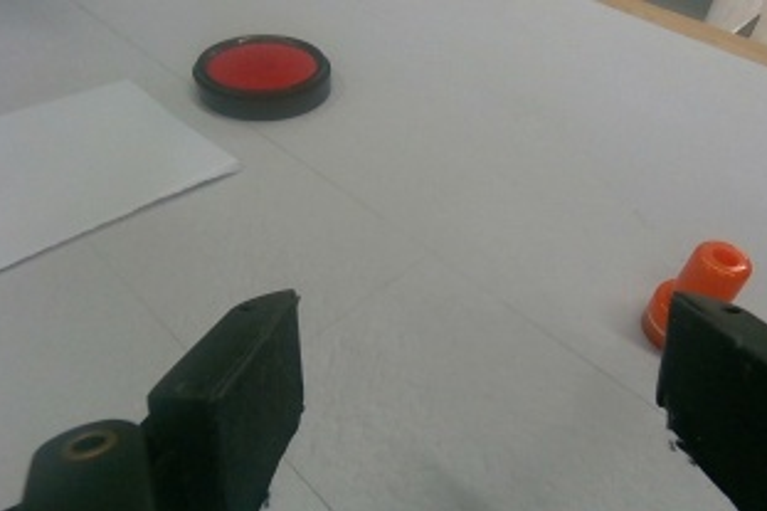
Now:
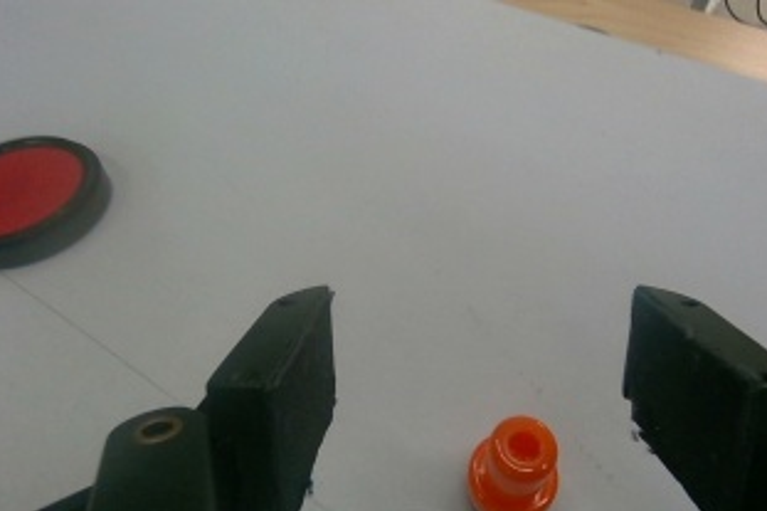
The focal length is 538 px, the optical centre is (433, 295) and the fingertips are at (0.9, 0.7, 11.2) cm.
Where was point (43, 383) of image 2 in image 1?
[284, 195]
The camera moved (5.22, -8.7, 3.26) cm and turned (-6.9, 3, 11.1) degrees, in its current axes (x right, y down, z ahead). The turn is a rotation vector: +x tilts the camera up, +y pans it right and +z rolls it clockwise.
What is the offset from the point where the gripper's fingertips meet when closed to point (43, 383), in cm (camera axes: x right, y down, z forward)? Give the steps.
Match in image 1: (284, 195)
Lens distortion: small
With the camera's turn undone = (284, 195) rotated by (6.9, -3, -11.1) degrees = (225, 159)
Parallax in y = 159 - 383 = -224 px
Pixels from centre = 159 - 295 = -136 px
Depth = (focal length · move down - pixels from centre · move ahead) / parallax = (538 · (-8.7) - (-136) · 3.26) / (-224) = (-4680.6 - (-443.36)) / (-224) = -4237.24 / (-224) = 18.9 cm
Right of the camera ≈ -13.9 cm
Down from the camera ≈ 3.1 cm
From the fingertips = (right, down, depth) - fingertips = (-13.9, 3.1, 18.9) - (0.9, 0.7, 11.2) = (-14.8, 2.4, 7.7) cm
Would closing now pinch that exact spot? no
